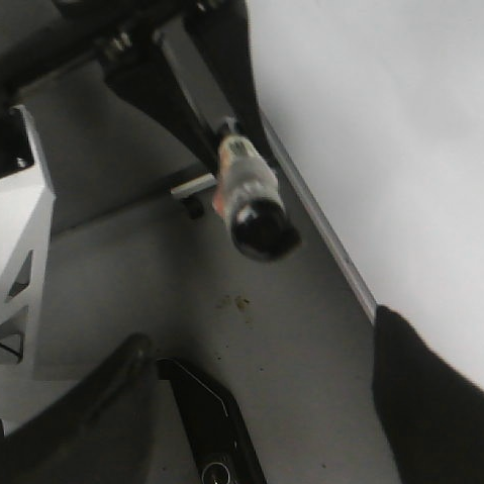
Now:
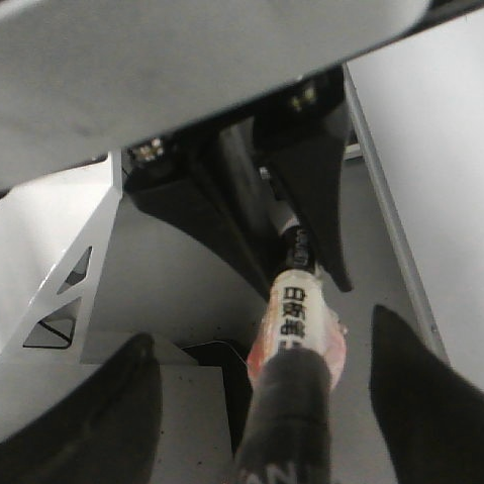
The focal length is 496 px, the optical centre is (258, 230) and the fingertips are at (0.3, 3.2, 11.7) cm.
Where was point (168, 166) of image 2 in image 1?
[136, 54]
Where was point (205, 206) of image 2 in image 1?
[165, 88]
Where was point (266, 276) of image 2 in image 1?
[213, 148]
